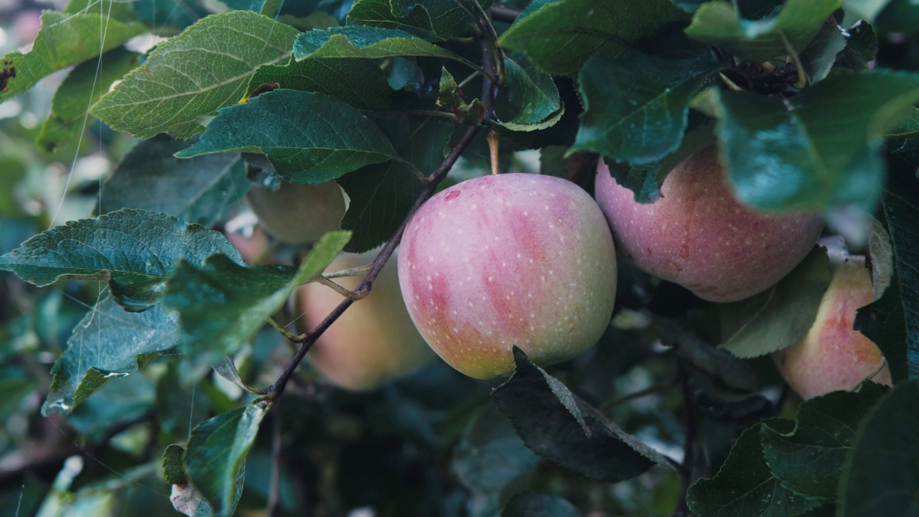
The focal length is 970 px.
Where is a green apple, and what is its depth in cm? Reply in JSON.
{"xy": [362, 330], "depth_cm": 44.9}
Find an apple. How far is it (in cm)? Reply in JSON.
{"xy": [706, 232], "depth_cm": 30.8}
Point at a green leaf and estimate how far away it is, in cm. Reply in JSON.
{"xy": [297, 136], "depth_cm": 30.8}
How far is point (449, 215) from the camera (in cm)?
30.7
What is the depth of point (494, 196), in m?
0.306
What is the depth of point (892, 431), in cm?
25.7
